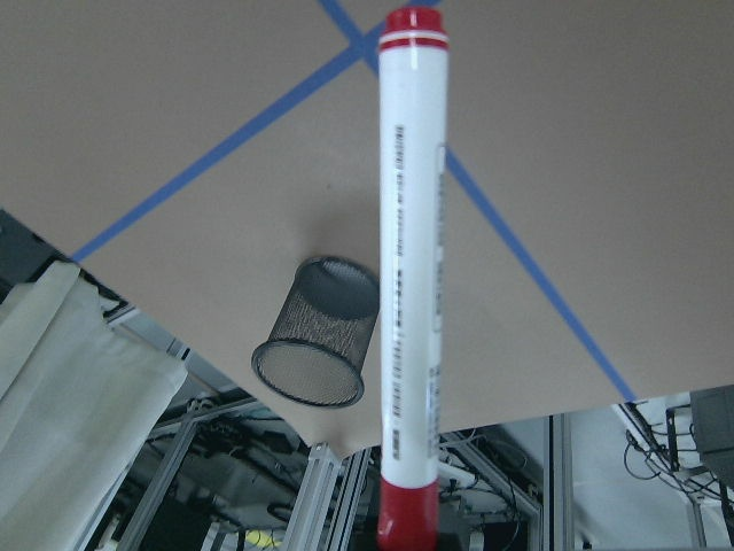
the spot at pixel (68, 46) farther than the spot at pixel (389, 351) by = 0.26 m
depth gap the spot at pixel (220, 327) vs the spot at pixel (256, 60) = 0.25 m
